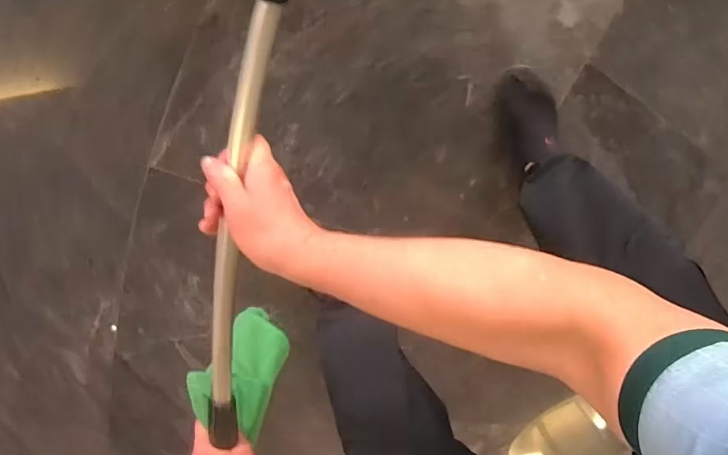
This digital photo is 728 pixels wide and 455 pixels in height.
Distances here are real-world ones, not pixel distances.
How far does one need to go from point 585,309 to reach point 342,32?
0.581 m

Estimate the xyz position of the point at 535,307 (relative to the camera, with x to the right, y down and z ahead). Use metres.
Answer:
(0.103, 0.050, 0.293)

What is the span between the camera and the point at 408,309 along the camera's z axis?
0.346 meters

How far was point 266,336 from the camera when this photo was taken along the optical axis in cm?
75.0

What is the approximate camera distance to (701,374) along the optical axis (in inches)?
7.67

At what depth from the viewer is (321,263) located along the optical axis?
1.220 feet

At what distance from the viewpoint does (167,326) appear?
3.041 ft

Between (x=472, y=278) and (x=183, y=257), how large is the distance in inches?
25.86

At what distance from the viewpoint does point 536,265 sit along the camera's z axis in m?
0.306

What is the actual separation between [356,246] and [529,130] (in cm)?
58.4

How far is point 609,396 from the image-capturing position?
9.89 inches

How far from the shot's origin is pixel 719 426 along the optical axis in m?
0.169

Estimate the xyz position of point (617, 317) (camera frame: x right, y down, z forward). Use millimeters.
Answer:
(141, 52, 256)

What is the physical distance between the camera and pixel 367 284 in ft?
1.176

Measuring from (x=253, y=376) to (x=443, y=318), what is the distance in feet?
1.465

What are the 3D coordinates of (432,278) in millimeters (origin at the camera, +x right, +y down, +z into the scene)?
(45, 34, 332)
